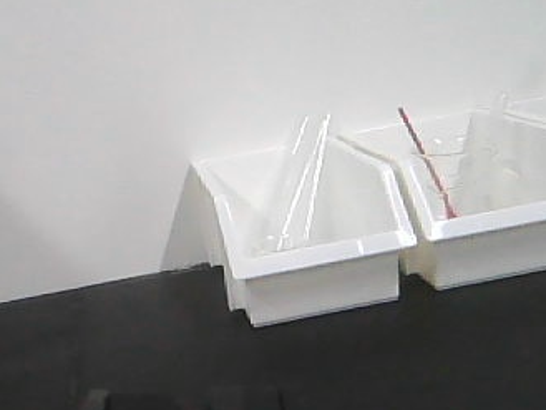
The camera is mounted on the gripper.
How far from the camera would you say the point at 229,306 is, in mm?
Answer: 753 mm
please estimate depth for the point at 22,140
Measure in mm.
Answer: 828 mm
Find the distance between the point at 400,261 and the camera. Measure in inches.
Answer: 29.9 in
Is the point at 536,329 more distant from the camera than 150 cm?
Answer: no
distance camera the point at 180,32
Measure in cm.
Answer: 84.0 cm
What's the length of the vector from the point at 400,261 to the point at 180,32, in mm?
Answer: 321 mm
